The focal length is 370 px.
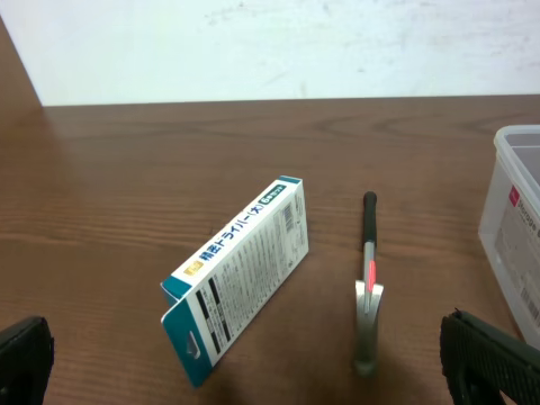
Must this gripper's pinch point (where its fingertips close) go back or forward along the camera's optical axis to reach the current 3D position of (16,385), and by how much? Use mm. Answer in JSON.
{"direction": "back", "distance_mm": 19}

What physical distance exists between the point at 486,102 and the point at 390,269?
379 millimetres

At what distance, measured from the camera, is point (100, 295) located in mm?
308

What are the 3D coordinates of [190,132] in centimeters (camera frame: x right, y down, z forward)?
(-11.9, -10.5, 54.3)

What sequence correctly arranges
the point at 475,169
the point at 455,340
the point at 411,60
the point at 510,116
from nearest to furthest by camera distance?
the point at 455,340 → the point at 475,169 → the point at 510,116 → the point at 411,60

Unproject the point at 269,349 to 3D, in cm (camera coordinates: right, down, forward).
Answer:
(-0.1, 10.4, 26.0)

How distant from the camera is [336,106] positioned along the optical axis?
57.5 centimetres

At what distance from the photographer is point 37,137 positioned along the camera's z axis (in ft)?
1.87

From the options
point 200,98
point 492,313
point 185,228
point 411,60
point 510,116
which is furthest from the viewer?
point 200,98

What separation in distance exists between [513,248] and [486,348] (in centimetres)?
21.7

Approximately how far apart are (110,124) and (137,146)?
0.11m

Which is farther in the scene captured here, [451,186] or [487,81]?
[487,81]

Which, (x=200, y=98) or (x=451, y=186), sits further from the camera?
(x=200, y=98)

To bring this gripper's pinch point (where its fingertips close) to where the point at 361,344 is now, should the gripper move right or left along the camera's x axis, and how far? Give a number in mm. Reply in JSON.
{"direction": "right", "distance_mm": 64}

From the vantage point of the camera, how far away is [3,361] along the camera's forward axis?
0.231 ft

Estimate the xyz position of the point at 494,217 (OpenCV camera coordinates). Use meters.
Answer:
(0.176, 0.012, 0.290)

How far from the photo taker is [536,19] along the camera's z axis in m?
0.49

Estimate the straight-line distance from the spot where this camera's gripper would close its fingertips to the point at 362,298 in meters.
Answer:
0.14

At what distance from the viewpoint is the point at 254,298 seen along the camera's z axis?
0.27 metres

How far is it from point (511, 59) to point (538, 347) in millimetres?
453

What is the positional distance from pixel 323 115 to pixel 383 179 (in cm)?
18.1

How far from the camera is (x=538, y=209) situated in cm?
21.4

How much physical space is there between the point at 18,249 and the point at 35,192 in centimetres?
10.6

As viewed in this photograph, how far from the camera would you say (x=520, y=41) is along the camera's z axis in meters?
0.51

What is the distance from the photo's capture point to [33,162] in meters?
0.51

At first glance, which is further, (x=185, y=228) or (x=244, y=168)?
(x=244, y=168)

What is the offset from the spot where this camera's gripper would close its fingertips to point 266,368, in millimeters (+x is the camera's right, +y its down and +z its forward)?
(1, 79, 153)
